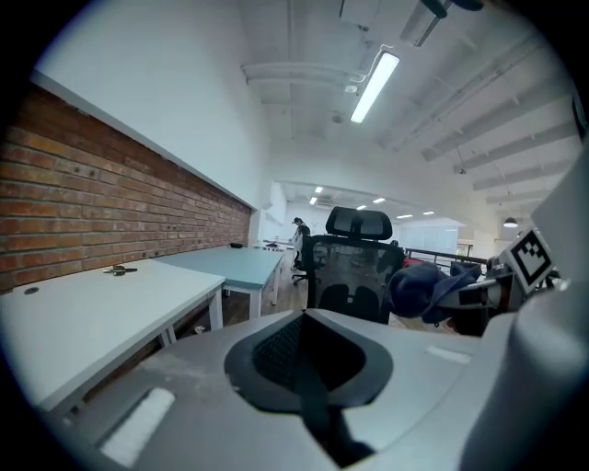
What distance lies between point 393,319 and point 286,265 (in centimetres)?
308.7

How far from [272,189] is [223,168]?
1.634m

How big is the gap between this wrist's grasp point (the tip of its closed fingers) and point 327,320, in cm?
2.3

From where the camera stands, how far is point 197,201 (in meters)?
1.088

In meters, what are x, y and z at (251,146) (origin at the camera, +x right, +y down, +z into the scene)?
(-0.708, -1.399, 1.740)

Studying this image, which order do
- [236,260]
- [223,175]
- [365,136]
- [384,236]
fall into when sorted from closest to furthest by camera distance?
[384,236], [236,260], [223,175], [365,136]

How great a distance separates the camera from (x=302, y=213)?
17.663 feet

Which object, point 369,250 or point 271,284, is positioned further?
point 271,284

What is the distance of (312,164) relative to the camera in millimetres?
2684

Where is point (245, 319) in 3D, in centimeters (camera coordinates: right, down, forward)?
(-61.6, 88.6, 138.0)

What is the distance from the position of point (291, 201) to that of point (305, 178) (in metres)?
2.682

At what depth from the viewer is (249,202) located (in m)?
2.121

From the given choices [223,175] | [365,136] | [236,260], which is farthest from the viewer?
[365,136]

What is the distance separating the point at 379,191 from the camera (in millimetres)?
2737

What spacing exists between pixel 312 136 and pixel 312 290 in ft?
10.725

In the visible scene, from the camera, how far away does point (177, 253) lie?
2.987 ft

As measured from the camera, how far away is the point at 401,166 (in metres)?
2.700

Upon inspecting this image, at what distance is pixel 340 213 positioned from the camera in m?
0.729

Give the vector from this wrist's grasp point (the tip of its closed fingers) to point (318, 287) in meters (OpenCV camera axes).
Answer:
(0.090, 0.183, 0.574)

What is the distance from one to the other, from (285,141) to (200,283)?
3.213 metres

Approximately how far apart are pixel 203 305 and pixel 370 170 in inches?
149.77

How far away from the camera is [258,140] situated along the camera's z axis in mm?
1906

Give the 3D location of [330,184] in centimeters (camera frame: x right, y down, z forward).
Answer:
(64.6, -118.9, 271.4)

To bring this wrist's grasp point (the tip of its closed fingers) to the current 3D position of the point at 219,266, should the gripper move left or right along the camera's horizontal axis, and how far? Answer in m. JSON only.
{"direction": "left", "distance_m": 0.538}

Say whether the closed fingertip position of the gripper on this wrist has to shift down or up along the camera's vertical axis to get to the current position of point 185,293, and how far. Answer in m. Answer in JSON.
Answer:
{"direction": "down", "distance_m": 0.140}

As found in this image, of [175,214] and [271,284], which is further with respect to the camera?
[271,284]

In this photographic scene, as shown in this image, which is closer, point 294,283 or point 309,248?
point 309,248
